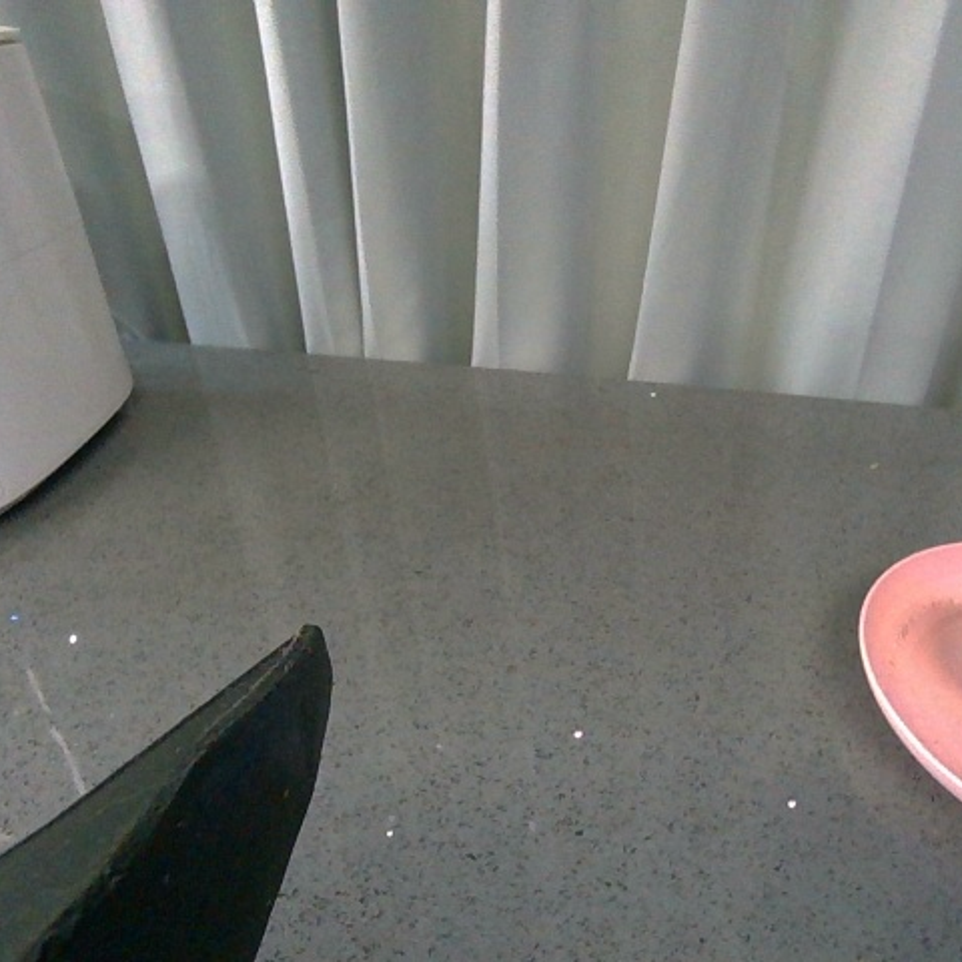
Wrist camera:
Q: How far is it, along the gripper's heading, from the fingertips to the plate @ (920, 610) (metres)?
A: about 0.285 metres
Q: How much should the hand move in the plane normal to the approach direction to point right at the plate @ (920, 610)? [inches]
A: right: 7.6 inches; down: 8.6 inches
